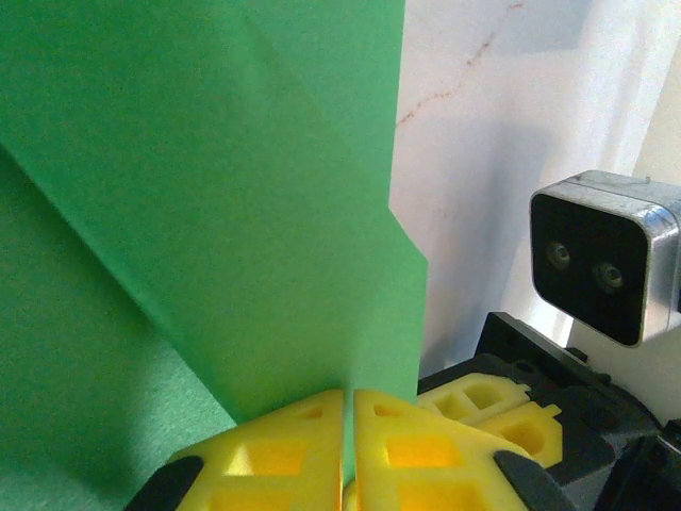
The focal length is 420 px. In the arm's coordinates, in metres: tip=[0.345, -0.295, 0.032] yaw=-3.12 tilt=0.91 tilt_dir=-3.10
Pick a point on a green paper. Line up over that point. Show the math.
Green paper: pixel (206, 137)
Spot straight below the gripper: (307, 387)
Offset right in the image: about -0.022 m
Offset up in the image: about 0.061 m
Image right, in the arm's axes = (cos(yaw), sin(yaw)) = (cos(-3.12), sin(-3.12)) = (-1.000, -0.022)
Image up, in the arm's axes = (-sin(yaw), cos(yaw)) = (0.022, -1.000)
Move = offset right * image right + offset up * image up = -0.022 * (-1.000, -0.022) + 0.061 * (0.022, -1.000) = (0.023, -0.061) m
Goal = tip + move = (0.345, -0.295) + (0.023, -0.061) = (0.368, -0.356) m
Length of the move = sqrt(0.023^2 + (-0.061)^2) = 0.065 m
Lined up before moving (within 0.02 m)? 0.065 >= 0.02, so no
